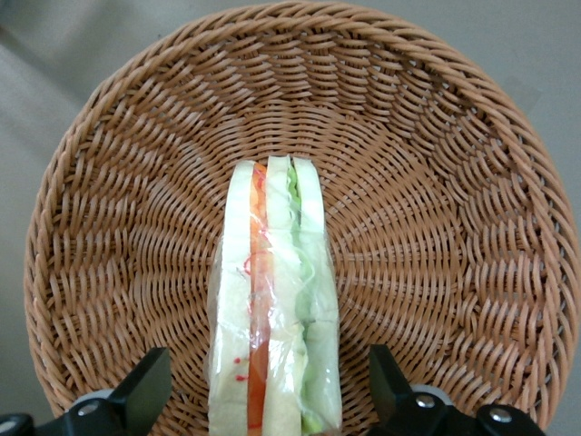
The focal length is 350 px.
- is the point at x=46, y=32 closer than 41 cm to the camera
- Yes
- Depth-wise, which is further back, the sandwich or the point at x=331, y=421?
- The sandwich
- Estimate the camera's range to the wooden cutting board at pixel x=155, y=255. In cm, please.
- Wooden cutting board not visible
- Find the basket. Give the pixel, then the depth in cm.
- x=436, y=182, 21.9 cm
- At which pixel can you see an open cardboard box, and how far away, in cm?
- Not found
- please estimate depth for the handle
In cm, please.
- Not in view
